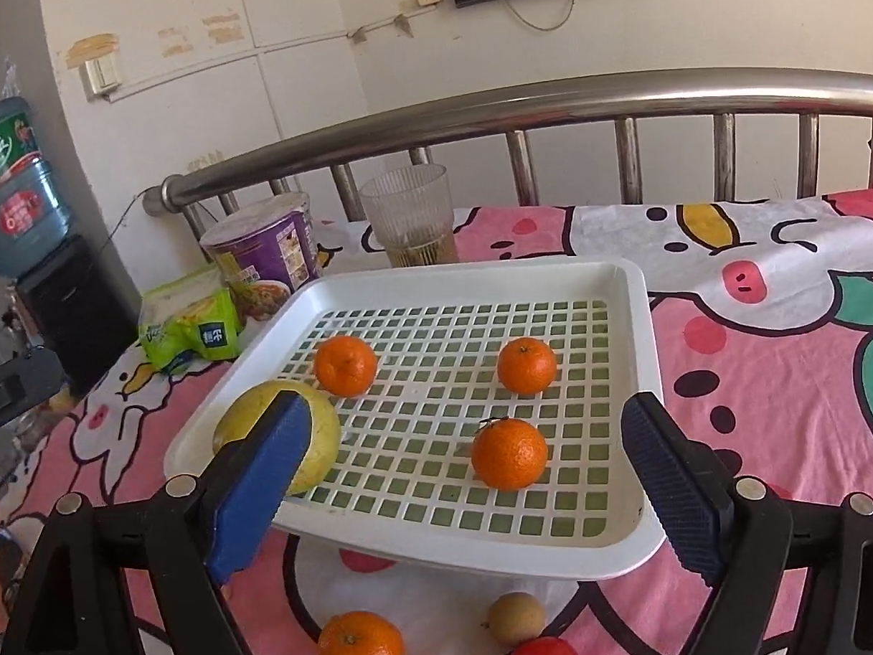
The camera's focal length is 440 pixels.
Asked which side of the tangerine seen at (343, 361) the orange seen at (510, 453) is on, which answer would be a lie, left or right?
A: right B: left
B
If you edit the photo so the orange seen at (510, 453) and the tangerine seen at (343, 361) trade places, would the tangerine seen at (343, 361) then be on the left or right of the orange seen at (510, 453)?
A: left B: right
B
